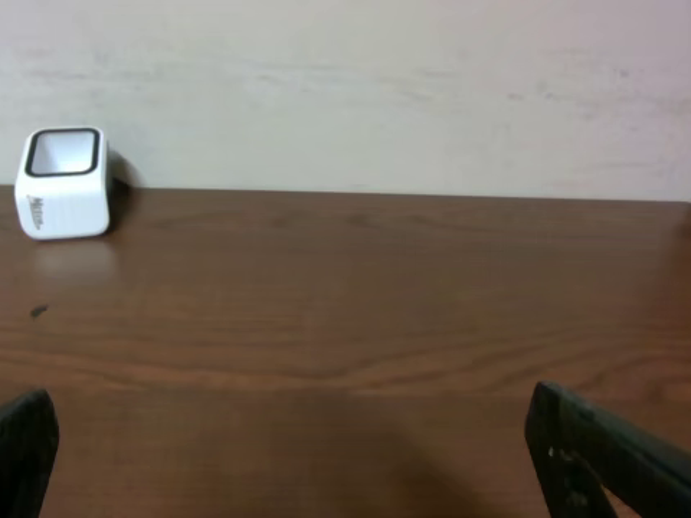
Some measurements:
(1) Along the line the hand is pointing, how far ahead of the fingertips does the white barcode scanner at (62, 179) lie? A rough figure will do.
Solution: Still 39 cm.
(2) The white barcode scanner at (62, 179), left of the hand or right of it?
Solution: The white barcode scanner at (62, 179)? left.
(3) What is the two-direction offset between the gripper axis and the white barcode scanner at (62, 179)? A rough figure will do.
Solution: Move 23 cm left and 5 cm down.
